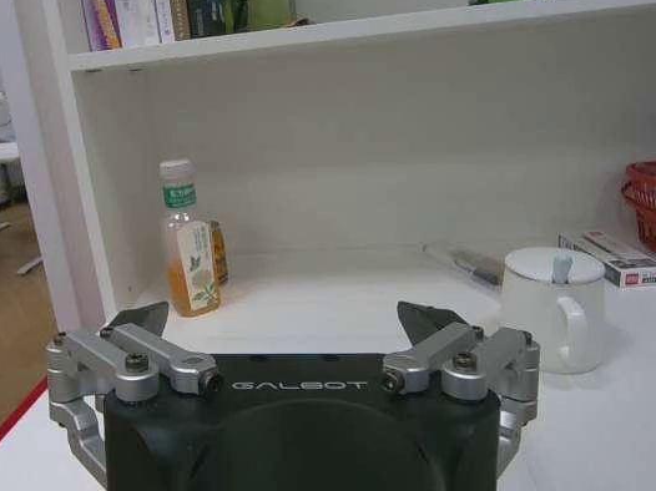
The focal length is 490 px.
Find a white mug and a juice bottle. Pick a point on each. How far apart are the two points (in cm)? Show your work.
White mug: pixel (551, 294), depth: about 44.1 cm
Juice bottle: pixel (186, 234), depth: about 61.9 cm
Difference across the image: about 35.9 cm
Depth difference = 61.9 - 44.1 = 17.8 cm
Distance = sqrt(difference across the image^2 + depth difference^2) = sqrt(35.9^2 + 17.8^2) = 40.1 cm
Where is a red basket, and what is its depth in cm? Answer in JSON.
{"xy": [632, 192], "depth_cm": 69.1}
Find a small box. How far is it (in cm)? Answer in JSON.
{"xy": [629, 267], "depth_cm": 60.3}
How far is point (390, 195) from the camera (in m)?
0.794
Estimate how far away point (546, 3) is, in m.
0.483
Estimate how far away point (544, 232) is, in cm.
77.3
